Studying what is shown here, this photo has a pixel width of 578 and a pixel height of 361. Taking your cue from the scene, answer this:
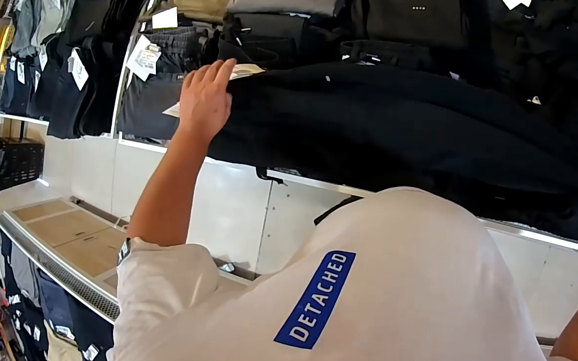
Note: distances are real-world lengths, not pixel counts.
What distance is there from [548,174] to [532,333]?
0.41 meters

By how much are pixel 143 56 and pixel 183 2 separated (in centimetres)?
22.8

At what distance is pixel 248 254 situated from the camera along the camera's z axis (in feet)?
5.23

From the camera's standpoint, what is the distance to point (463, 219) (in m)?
0.39

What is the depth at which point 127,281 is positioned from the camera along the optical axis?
0.33 m

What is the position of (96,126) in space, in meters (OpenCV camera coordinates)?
(-0.602, -0.174, 0.798)

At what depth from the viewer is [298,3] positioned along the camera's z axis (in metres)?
0.58

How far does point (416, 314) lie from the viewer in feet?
0.78

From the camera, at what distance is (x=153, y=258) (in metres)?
0.35

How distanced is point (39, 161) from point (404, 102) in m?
2.83

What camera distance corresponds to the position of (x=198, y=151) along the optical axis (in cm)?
49.8

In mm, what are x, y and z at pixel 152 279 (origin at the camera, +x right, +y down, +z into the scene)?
(-163, 113, 319)

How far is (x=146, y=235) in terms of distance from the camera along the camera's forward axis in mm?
387

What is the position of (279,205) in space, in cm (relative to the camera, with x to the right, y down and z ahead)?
(-4.9, 12.5, 154.0)

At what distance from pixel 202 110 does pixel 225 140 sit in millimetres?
149

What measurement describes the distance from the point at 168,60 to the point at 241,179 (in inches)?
38.87

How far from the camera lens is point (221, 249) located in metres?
1.70

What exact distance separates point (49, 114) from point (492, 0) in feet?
4.58
